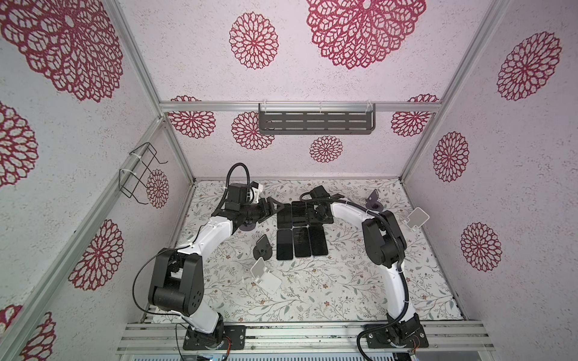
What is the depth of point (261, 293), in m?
0.85
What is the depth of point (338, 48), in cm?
80.3
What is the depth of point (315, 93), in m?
0.93
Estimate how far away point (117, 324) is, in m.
0.74
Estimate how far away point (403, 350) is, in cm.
73.2
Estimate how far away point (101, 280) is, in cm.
68.0
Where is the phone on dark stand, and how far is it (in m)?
(284, 236), 1.001 m
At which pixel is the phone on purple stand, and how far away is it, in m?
(284, 219), 1.080 m
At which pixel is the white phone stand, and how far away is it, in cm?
(271, 282), 87.4 cm
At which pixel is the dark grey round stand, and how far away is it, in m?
(263, 249), 0.910 m
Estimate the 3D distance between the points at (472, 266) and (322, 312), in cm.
58.0
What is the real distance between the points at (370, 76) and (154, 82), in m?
0.85
